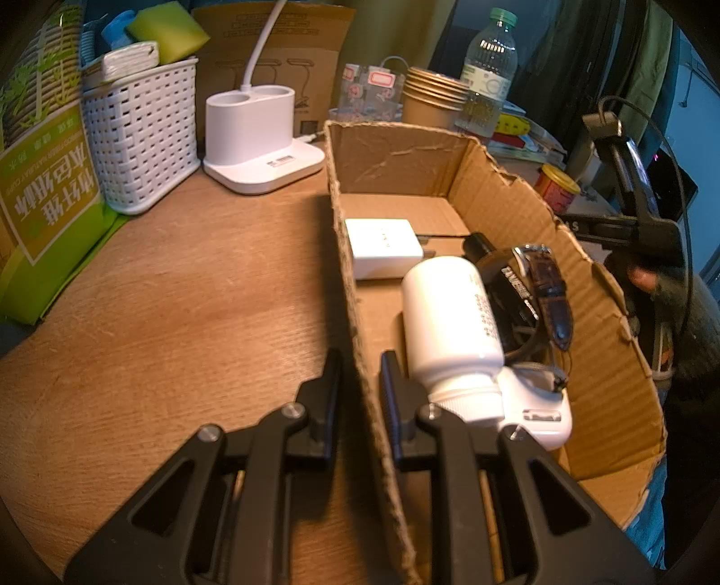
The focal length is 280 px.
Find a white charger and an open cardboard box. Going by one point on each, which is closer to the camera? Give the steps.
White charger: at (383, 248), depth: about 15.0 cm
Open cardboard box: at (396, 149), depth: about 19.5 cm
Depths: 15.0 < 19.5
Closer: white charger
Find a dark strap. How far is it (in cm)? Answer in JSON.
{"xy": [545, 284], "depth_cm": 9.5}
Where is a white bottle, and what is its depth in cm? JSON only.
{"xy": [450, 315], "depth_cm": 10.6}
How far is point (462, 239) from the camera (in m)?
0.203
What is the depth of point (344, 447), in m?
0.107
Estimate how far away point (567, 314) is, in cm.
9.1
